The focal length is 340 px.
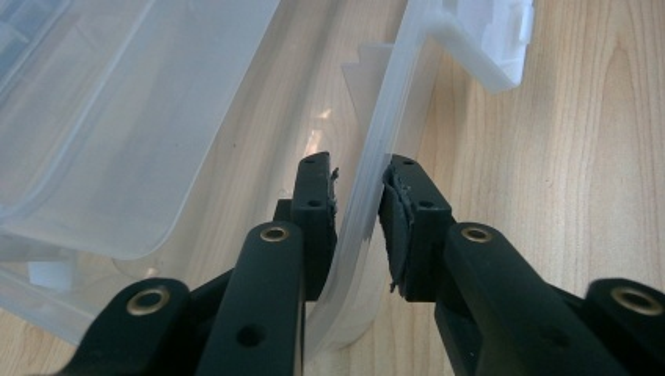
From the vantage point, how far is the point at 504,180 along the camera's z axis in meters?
0.175

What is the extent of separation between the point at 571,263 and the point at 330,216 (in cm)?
13.2

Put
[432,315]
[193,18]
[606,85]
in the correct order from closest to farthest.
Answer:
[432,315]
[606,85]
[193,18]

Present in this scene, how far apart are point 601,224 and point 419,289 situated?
0.126m

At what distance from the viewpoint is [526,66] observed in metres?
0.198

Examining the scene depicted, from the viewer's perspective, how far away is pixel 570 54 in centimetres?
19.5

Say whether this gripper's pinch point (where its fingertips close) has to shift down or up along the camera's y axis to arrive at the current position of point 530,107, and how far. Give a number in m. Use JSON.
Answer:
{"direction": "up", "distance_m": 0.047}

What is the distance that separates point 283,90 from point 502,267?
200mm

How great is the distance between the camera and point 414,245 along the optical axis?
81 mm

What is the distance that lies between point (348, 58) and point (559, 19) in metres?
0.130

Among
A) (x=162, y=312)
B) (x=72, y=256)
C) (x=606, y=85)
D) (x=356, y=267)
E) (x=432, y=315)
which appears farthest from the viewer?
(x=72, y=256)

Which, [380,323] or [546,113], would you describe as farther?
[546,113]

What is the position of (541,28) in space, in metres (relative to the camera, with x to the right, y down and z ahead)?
(0.128, -0.097, 0.206)

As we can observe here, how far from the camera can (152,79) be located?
268 millimetres

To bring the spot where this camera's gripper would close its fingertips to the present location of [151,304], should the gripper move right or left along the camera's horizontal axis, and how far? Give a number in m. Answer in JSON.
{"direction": "left", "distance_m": 0.043}

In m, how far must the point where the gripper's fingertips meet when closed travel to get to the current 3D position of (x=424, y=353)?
0.089

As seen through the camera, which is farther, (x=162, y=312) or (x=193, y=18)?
(x=193, y=18)

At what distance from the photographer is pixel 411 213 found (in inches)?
3.18

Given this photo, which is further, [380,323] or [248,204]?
[248,204]

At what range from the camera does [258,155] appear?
217 mm

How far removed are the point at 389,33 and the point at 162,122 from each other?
0.576ft

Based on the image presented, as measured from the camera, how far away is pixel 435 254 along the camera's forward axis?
0.082 metres

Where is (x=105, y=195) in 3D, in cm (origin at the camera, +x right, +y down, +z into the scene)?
(-15.8, 0.5, 23.5)

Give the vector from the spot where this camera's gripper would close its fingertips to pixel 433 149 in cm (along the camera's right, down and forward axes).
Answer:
(4.7, -2.4, 8.0)

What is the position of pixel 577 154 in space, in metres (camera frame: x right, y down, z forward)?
(0.125, -0.017, 0.172)

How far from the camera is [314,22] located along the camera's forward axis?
0.253 m

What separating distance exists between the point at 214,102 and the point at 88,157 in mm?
102
